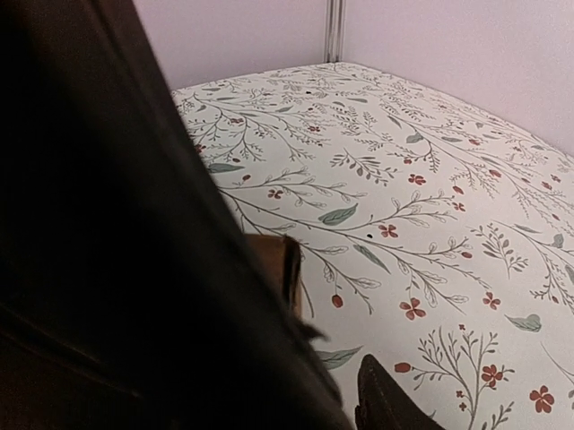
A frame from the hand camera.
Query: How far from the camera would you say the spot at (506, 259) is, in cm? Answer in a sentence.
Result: Seen from the camera, the spot at (506, 259) lies at a depth of 17.6 cm.
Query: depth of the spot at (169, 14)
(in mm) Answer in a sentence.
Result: The distance from the camera to the spot at (169, 14) is 409 mm.
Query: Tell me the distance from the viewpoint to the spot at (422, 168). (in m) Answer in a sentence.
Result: From the viewpoint of this photo, the spot at (422, 168) is 0.266 m away.
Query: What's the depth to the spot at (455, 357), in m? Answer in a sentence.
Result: The distance from the camera to the spot at (455, 357) is 0.126 m.
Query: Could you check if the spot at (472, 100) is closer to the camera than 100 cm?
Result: Yep
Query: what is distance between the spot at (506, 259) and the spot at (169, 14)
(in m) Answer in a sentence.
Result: The distance of the spot at (506, 259) from the spot at (169, 14) is about 0.556 m.
